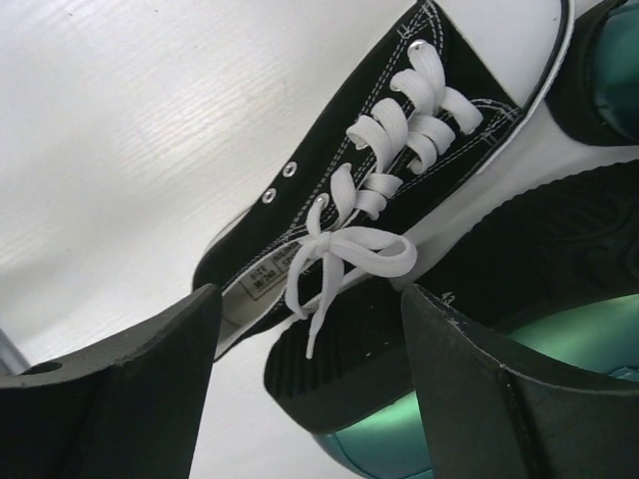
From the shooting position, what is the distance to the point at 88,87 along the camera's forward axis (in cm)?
23.7

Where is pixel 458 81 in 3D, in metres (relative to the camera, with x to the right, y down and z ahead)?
(0.064, -0.073, 0.183)

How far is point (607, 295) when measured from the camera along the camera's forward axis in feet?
0.497

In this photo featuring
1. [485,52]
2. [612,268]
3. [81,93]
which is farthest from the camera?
[81,93]

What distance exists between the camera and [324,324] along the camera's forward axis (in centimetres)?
21.9

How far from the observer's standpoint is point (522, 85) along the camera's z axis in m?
0.189

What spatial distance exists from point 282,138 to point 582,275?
167 mm

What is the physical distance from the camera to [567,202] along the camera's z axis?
0.198m

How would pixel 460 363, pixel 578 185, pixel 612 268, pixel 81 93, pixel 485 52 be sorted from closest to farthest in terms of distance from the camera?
pixel 460 363, pixel 612 268, pixel 485 52, pixel 578 185, pixel 81 93

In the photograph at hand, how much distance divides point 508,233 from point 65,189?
26.6 centimetres

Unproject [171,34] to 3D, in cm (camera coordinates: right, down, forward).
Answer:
(-8.4, -11.7, 22.7)

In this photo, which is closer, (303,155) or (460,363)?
(460,363)

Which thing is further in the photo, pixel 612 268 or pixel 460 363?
pixel 612 268

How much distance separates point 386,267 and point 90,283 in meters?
0.218

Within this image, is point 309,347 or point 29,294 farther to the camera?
point 29,294

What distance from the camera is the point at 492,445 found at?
0.075m

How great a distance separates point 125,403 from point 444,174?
177mm

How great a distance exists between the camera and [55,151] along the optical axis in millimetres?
248

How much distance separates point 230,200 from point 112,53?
10.8 centimetres

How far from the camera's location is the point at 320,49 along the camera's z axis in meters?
0.225

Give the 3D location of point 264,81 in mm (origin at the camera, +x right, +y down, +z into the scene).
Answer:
(-32, -91, 231)

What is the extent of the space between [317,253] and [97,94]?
7.03 inches

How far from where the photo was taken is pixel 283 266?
19.0 centimetres
